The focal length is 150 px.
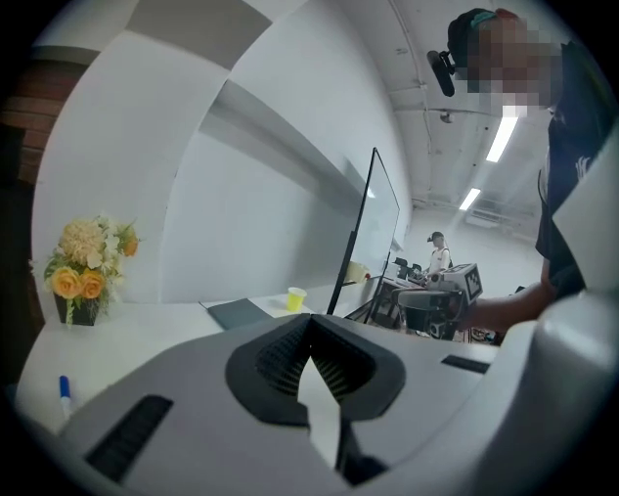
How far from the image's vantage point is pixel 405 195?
2777 millimetres

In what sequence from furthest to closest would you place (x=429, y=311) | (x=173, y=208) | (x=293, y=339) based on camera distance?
(x=173, y=208) → (x=429, y=311) → (x=293, y=339)

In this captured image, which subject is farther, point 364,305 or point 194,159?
point 364,305

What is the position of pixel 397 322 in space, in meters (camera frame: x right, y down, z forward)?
(1.491, 1.272, 2.143)

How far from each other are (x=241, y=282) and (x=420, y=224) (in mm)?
5154

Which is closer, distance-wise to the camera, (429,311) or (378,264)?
(429,311)

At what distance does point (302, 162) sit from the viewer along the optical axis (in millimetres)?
780

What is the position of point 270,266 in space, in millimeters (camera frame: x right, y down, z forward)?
(-220, 105, 810)

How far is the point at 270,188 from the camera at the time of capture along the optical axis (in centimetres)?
68.2

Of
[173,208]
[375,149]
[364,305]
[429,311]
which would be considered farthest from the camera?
[364,305]

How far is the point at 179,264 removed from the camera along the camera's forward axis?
1.513 ft

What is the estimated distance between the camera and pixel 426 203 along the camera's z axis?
3732 millimetres

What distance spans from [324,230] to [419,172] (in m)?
3.271

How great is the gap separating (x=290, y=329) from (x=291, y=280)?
35.56 inches

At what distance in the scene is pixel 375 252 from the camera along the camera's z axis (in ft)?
4.006

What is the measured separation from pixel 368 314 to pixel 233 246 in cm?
192.6

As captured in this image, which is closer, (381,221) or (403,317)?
(403,317)

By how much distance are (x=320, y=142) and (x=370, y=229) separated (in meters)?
0.644

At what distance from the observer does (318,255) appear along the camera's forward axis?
1123 mm

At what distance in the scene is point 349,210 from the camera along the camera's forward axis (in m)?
1.310

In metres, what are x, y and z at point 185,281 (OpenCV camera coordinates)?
(-0.504, 0.138, 0.489)

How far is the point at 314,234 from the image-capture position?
1.025 meters

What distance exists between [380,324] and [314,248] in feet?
6.460
